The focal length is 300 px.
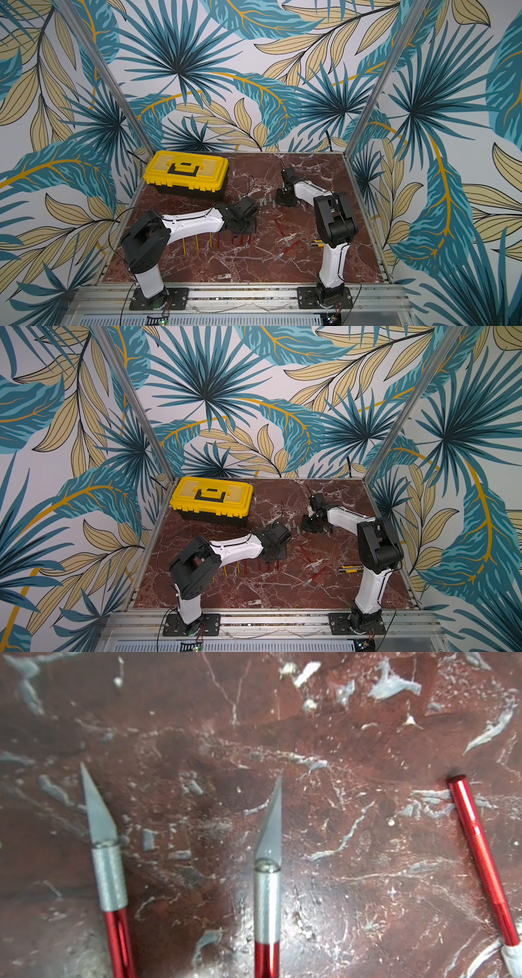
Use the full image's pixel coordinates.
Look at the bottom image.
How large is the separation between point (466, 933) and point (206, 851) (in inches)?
5.73

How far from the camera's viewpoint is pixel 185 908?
11.3cm

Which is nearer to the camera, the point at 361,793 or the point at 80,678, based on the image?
the point at 80,678

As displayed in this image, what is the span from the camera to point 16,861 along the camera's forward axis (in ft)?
0.314

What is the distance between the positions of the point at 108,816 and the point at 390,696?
0.387ft

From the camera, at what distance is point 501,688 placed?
0.146m

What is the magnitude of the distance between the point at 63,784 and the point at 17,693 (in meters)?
0.027

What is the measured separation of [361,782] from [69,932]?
4.81 inches

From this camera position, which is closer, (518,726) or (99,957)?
(99,957)

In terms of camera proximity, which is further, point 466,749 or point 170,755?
point 466,749

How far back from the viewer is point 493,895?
0.498ft

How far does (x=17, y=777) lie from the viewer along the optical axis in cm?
9.4

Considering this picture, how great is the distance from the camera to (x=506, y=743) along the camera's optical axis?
0.151 metres

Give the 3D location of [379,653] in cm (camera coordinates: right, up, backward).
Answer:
(4.8, 6.1, -12.5)

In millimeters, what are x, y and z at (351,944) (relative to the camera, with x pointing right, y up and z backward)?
(42, -56, -136)

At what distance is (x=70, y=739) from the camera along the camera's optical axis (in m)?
0.097

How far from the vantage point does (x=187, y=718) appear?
0.350 ft
